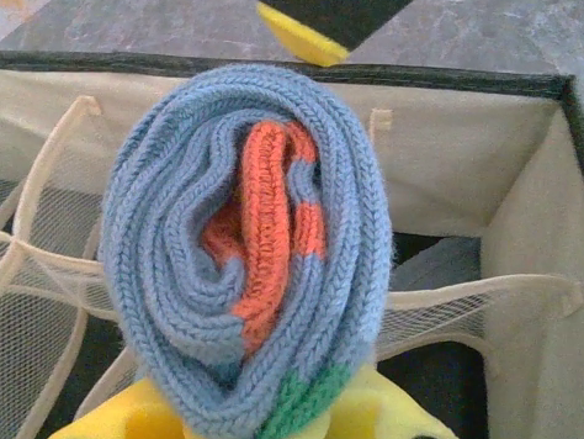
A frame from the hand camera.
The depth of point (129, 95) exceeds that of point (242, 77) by 12.3 cm.
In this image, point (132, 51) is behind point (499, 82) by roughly 19.3 cm.
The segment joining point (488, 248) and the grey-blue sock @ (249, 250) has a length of 19.6 cm.
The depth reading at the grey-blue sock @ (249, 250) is 6.9 cm.
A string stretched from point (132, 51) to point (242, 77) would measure 32.7 cm.
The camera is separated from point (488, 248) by 23.8 cm.
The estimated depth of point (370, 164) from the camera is 7.2 cm.
